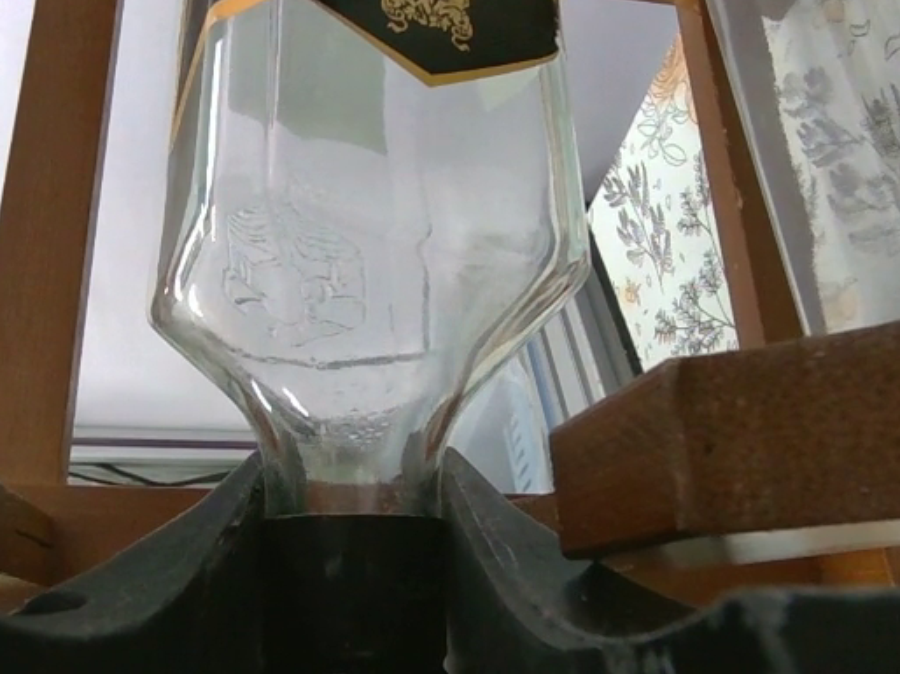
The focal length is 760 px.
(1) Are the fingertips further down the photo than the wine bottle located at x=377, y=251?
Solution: yes
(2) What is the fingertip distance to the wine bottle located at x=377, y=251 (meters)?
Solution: 0.054 meters
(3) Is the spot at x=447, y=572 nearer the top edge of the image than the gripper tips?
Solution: no
